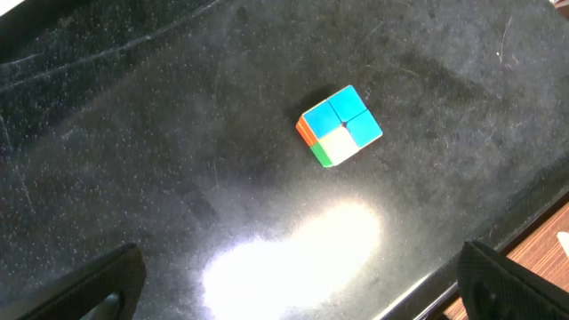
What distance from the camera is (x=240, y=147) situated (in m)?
0.29

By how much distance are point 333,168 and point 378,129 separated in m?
0.07

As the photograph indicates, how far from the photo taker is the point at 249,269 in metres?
0.28

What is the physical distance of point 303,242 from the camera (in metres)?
0.29

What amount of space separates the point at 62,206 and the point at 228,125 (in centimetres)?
17.5

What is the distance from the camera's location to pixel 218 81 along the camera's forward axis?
11.44 inches

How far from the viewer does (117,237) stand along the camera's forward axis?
0.28 metres

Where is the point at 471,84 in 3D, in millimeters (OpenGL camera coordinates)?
(201, 84, -308)

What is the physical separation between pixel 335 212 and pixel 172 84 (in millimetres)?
206

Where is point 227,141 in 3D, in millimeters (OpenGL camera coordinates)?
(-55, 21, -288)

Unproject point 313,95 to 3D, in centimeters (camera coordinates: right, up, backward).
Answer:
(3.1, 6.8, -29.6)

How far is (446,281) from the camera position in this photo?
0.962ft

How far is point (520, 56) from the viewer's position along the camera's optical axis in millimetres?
312

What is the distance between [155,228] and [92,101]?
0.14 meters

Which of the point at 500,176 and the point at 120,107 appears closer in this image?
the point at 120,107

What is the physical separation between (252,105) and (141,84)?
0.11m

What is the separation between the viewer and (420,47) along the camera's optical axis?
30.6 cm

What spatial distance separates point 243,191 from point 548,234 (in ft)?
1.03

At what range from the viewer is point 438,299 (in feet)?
0.95
